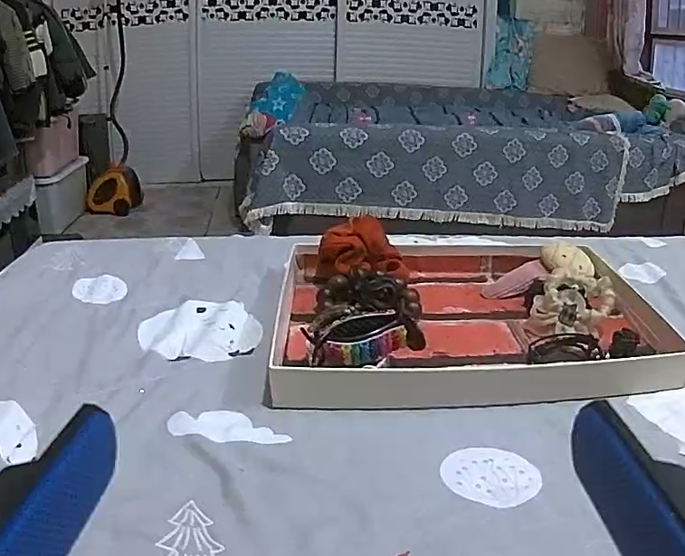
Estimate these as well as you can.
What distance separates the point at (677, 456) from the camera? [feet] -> About 1.1 feet
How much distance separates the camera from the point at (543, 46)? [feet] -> About 11.7 feet
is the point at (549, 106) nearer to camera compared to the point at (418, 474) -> No
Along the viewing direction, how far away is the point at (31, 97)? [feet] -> About 6.6 feet
